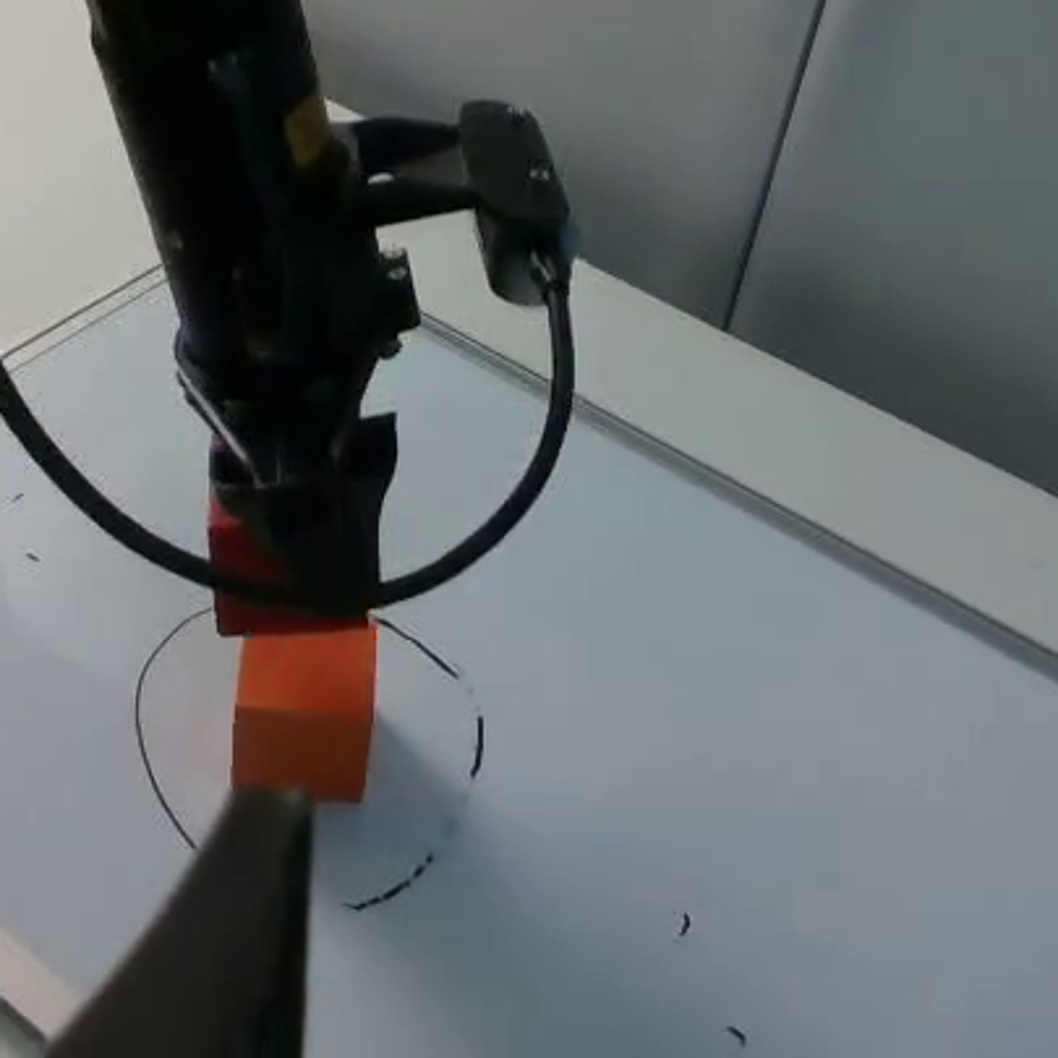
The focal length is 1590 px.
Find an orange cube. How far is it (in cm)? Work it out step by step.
Location: (306, 680)
Edges: (236, 711), (372, 711)
Size in the image = 372 - 236 = 136 px
Real size ~ 4.6 cm
Distance from the camera = focal length * real size / size in the image = 1590 * 4.6 / 136 = 53.8 cm
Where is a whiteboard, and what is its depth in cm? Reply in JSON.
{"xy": [782, 808], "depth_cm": 60.5}
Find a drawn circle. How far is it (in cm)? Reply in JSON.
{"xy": [374, 847], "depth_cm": 57.2}
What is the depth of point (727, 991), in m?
0.546
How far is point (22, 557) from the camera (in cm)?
66.1
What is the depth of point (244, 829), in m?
0.106
